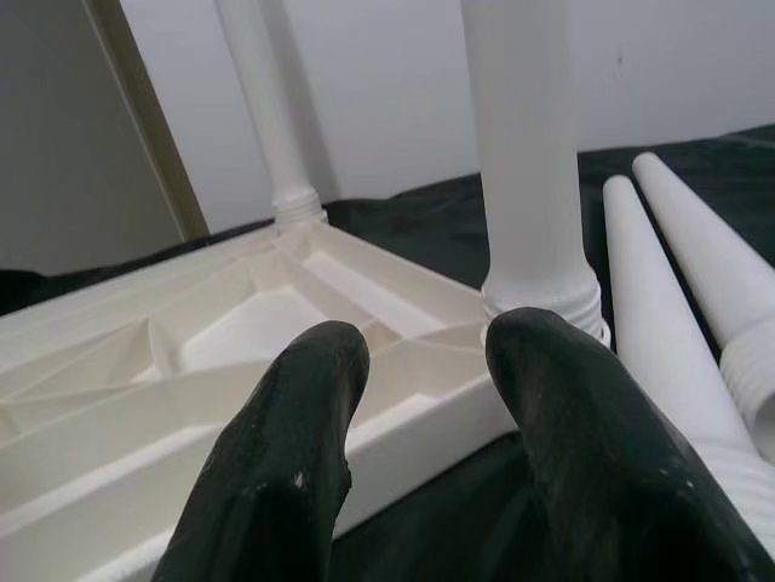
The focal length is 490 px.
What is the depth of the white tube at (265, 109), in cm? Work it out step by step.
Physical span ≈ 4.1 cm
Edges: (250, 114), (288, 104)
Apparent span = √((288 - 250)² + (114 - 104)²) = 39 px
Distance from the camera = focal length · physical span / apparent span = 490 · 4.1 / 39 = 51.5 cm
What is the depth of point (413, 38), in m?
0.476
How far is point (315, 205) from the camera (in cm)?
51.2
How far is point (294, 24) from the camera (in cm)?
47.7
